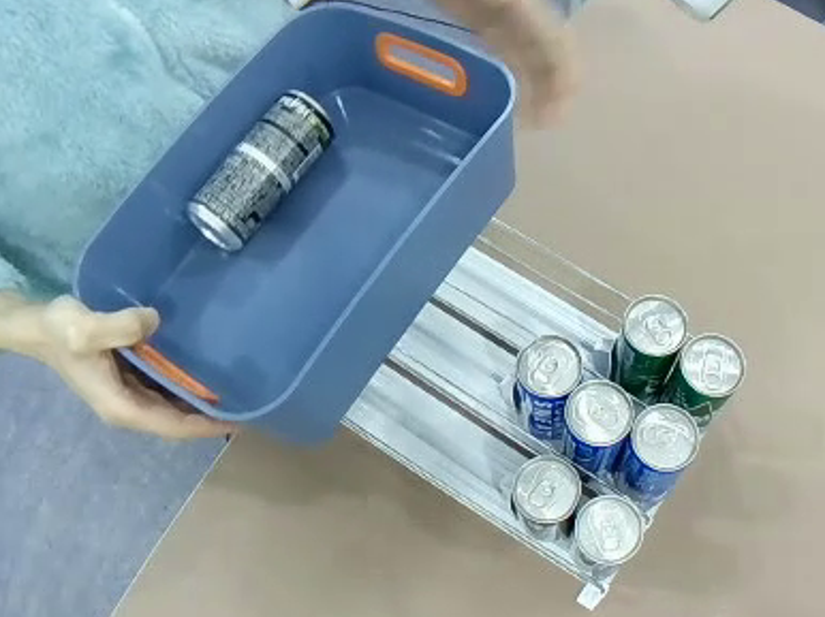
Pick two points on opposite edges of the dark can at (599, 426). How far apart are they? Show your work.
Actual size ~ 4.7 cm
Opposite edges: (565, 426), (629, 426)
Apparent size = 629 - 565 = 64 px
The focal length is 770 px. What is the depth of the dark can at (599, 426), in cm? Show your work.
Depth = focal length * actual size / apparent size = 770 * 4.7 / 64 = 56.5 cm
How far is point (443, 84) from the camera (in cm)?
55.2
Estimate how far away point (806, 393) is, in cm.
71.5
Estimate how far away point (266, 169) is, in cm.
53.2
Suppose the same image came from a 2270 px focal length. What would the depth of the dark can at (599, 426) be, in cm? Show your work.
Depth = focal length * actual size / apparent size = 2270 * 4.7 / 64 = 166.7 cm
